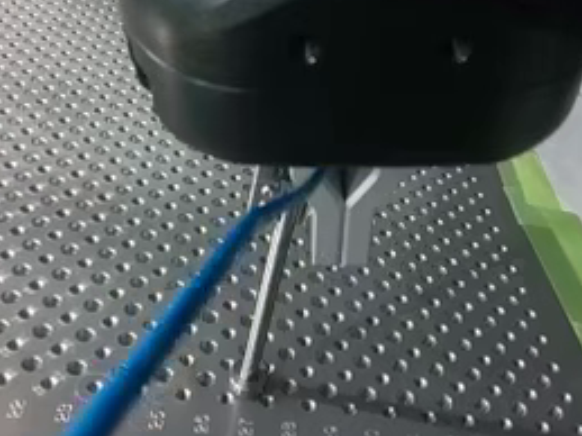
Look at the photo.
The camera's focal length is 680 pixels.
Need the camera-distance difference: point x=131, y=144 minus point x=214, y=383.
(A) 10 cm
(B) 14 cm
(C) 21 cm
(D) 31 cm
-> B
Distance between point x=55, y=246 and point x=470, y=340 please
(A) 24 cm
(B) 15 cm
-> A
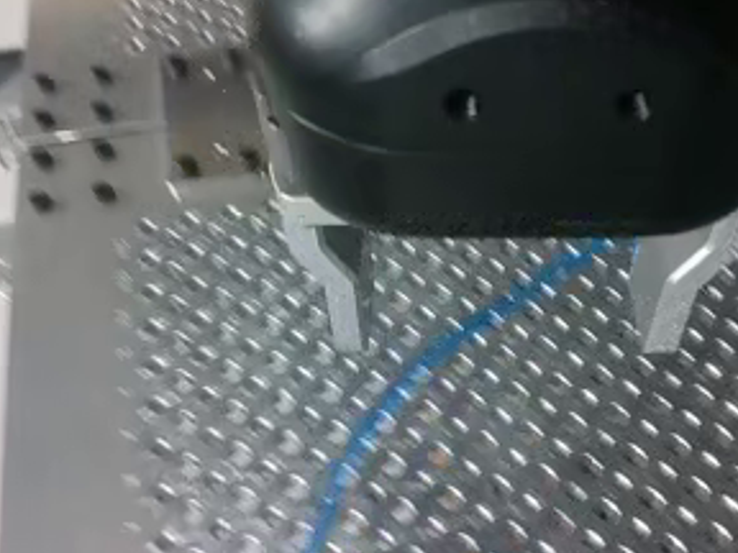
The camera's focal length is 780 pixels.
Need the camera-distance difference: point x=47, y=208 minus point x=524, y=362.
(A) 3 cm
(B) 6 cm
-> B
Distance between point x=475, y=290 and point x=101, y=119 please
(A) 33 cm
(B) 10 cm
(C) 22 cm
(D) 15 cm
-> C
